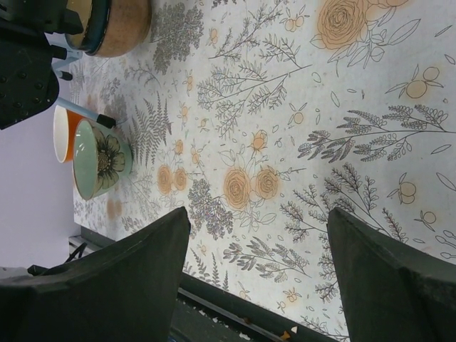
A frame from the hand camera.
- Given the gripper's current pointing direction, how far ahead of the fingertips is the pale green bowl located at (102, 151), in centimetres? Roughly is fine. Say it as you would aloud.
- twenty-one centimetres
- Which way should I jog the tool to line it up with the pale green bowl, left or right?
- left
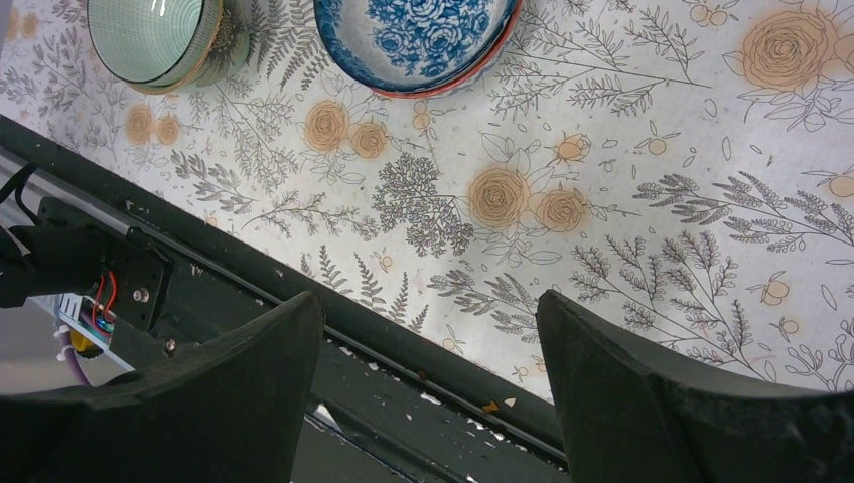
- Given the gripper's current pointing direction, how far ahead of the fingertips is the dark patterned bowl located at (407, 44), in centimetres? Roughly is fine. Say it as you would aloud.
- twenty centimetres
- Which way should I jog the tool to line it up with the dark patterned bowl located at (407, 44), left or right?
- left
